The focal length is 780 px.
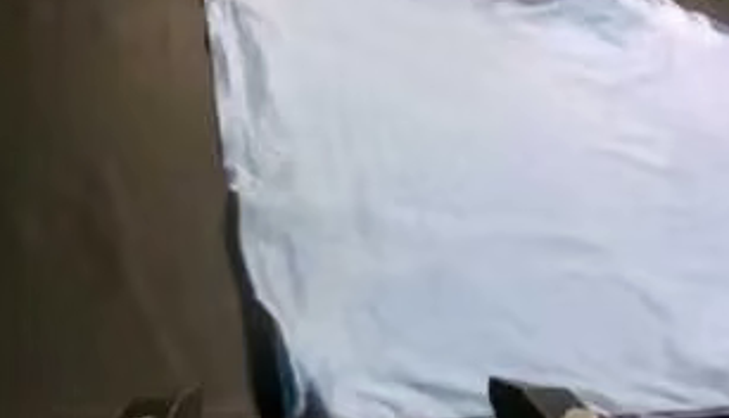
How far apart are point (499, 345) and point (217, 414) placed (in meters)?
0.12

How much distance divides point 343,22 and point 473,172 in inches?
5.95

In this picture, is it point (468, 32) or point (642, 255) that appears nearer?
point (642, 255)

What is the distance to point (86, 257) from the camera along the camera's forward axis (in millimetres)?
300

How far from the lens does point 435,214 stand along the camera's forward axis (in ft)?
1.25

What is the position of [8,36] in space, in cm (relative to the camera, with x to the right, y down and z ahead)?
(-18.5, -8.9, 39.4)

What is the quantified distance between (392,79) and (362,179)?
4.11 inches

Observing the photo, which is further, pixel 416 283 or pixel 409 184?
pixel 409 184

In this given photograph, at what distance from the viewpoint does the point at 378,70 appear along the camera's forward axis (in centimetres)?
47.3

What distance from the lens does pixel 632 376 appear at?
336 millimetres

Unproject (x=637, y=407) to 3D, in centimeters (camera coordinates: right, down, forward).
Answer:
(11.1, 8.1, 32.4)

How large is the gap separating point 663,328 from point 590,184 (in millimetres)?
105

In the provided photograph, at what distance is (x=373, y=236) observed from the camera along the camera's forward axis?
1.171 feet

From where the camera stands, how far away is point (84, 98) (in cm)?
37.6

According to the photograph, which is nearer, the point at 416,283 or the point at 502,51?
the point at 416,283

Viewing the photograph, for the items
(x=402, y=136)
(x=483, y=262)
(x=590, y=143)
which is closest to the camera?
(x=483, y=262)

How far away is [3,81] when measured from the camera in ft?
1.20

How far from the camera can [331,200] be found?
367 millimetres

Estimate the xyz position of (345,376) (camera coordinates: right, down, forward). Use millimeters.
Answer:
(-7, 62, 289)

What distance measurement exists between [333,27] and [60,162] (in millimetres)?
219

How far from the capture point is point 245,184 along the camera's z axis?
1.176 ft

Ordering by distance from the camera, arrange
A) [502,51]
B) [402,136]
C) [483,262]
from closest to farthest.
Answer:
[483,262]
[402,136]
[502,51]

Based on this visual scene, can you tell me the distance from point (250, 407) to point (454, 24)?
35.9 cm
